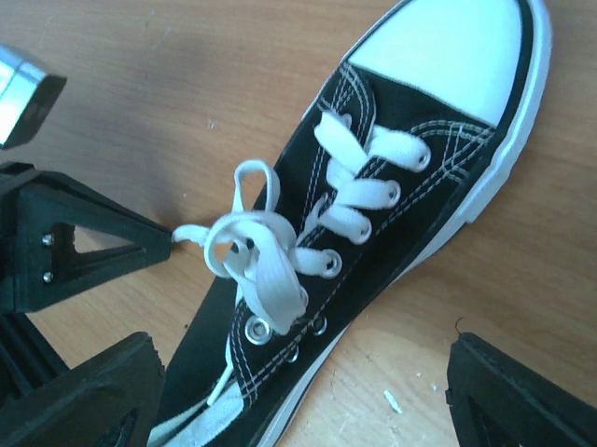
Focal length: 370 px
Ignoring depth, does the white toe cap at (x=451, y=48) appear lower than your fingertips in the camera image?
no
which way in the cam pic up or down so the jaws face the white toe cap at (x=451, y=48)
up
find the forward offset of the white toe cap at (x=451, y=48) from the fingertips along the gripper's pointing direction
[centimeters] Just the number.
7.4
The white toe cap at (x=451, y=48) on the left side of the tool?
no
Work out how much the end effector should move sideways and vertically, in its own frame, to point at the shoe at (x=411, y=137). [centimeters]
right by 3.7 / up by 4.4
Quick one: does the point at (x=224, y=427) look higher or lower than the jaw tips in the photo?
lower
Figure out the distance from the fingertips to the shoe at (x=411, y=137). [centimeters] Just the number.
7.9
